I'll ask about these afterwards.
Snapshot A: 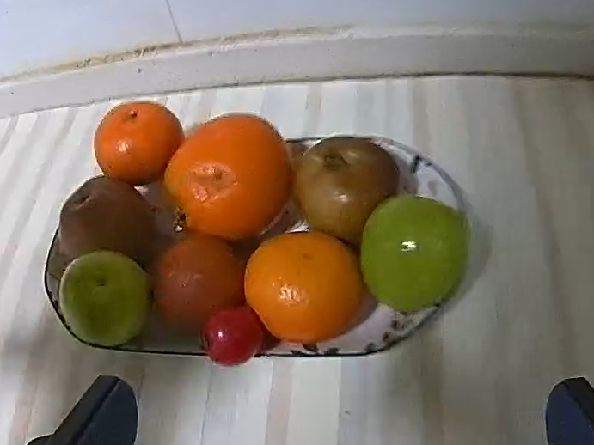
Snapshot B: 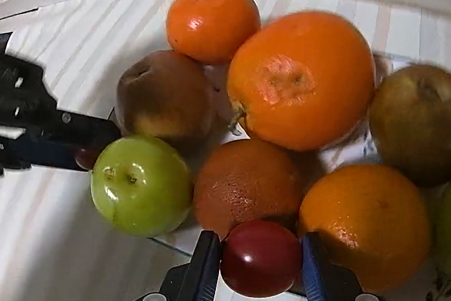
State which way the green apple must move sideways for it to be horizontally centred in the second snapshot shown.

right

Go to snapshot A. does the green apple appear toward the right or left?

right

